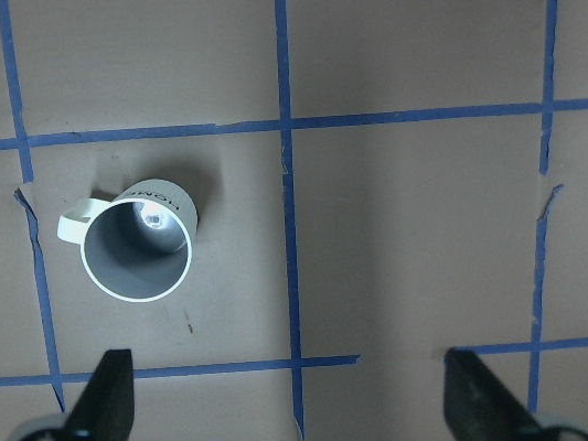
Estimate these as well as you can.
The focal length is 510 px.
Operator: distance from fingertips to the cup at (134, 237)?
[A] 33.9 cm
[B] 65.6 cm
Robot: A
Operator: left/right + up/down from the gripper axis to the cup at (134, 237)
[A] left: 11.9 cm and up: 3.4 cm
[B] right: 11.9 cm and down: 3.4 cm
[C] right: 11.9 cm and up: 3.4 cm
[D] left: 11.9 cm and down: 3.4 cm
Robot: D
